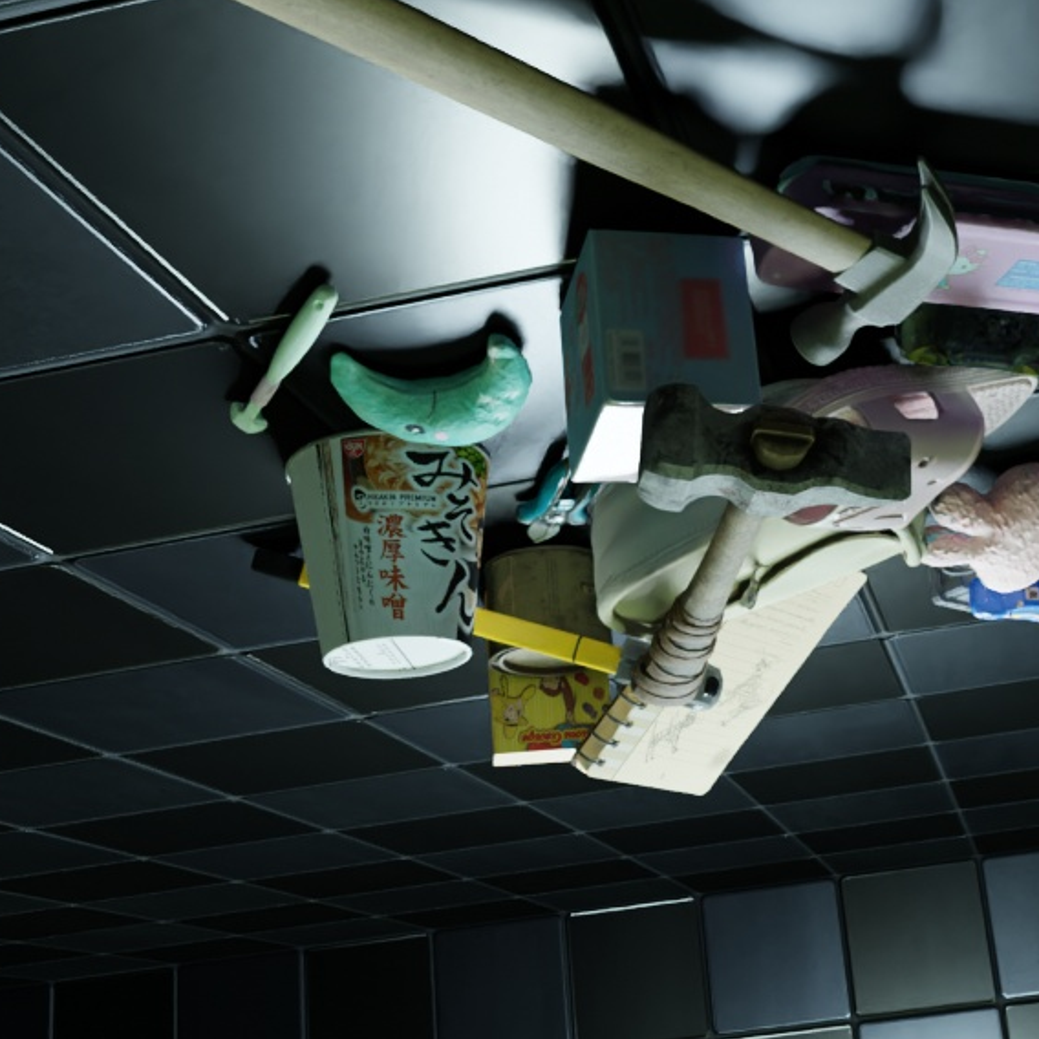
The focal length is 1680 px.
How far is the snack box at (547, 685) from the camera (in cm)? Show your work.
Edge pixels: (553, 609), (553, 764)
Actual size parallel to the image plane ~ 11.8 cm
Apparent size = 764 - 609 = 155 px
Distance = focal length * actual size / apparent size = 1680 * 11.8 / 155 = 127.9 cm
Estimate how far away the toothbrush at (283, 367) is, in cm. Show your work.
Edge pixels: (327, 283), (240, 431)
Actual size parallel to the image plane ~ 8.8 cm
Apparent size = sqrt((327 - 240)**2 + (431 - 283)**2) = 172 px
Distance = focal length * actual size / apparent size = 1680 * 8.8 / 172 = 86.0 cm
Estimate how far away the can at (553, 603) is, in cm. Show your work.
Edge pixels: (482, 602), (595, 602)
Actual size parallel to the image plane ~ 8.2 cm
Apparent size = 595 - 482 = 113 px
Distance = focal length * actual size / apparent size = 1680 * 8.2 / 113 = 121.9 cm
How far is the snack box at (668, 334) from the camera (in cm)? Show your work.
Edge pixels: (629, 231), (629, 484)
Actual size parallel to the image plane ~ 12.3 cm
Apparent size = 484 - 231 = 253 px
Distance = focal length * actual size / apparent size = 1680 * 12.3 / 253 = 81.7 cm
